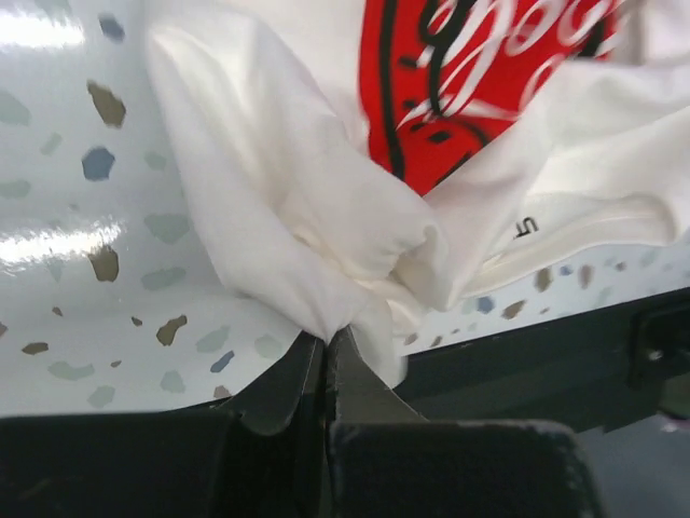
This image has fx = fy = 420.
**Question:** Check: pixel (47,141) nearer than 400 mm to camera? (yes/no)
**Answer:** Yes

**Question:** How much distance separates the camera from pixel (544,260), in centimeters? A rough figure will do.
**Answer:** Depth: 26 cm.

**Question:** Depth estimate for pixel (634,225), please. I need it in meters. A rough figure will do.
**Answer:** 0.26 m, roughly.

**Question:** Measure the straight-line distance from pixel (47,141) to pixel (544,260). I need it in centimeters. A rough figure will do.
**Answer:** roughly 27 cm

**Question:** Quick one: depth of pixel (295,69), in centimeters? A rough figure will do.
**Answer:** Approximately 18 cm.

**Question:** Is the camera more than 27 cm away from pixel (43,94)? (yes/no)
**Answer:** No

